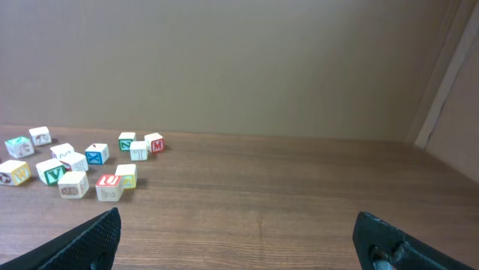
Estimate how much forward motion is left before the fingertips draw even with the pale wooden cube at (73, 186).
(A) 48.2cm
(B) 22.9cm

B

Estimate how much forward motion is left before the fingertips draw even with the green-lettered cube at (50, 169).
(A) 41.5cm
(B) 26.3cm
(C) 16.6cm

B

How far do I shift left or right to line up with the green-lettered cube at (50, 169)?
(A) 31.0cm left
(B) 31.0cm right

A

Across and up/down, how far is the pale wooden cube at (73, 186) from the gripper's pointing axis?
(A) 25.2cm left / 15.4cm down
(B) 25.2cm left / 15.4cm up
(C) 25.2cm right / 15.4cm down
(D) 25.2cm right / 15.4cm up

A

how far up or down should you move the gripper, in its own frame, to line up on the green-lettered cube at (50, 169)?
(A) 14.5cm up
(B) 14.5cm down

B

